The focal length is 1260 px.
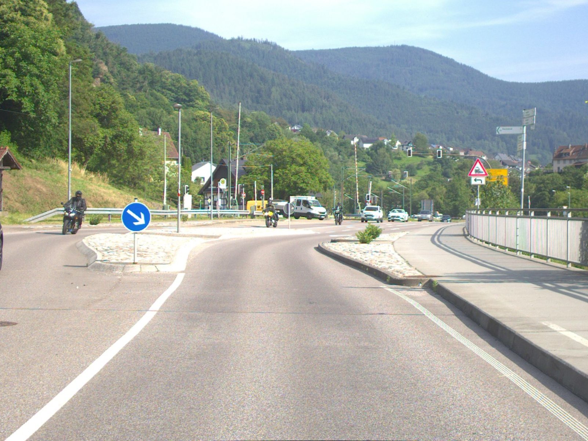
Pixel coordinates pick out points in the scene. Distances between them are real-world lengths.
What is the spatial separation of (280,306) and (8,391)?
8.23m

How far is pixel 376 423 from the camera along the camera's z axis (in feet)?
28.2

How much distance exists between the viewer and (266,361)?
38.5 feet

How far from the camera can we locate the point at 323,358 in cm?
1192

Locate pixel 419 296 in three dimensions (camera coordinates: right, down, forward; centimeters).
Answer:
(200, 120, 2002)

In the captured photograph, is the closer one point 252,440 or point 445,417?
point 252,440

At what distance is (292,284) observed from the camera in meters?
22.4

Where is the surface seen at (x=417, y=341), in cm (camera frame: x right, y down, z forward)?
(134, 131, 1366)

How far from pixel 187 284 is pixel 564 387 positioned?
11.8 metres

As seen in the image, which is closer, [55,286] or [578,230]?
[55,286]

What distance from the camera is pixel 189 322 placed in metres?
15.3

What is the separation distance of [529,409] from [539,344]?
295cm

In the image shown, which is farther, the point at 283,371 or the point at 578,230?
the point at 578,230

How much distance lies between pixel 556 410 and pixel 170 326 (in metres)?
6.55

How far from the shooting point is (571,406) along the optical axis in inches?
368

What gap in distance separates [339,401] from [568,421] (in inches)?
69.2

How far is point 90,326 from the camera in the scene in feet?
47.7

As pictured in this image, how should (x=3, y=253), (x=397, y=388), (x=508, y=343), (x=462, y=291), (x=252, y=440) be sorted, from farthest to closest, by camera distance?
(x=3, y=253)
(x=462, y=291)
(x=508, y=343)
(x=397, y=388)
(x=252, y=440)

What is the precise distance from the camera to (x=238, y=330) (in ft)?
47.6

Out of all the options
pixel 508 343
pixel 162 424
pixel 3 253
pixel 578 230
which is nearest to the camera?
pixel 162 424

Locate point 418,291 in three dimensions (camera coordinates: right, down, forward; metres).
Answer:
(2.08, 1.18, 21.04)

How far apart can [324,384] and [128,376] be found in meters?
1.67

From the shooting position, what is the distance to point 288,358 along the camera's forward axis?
39.2 feet
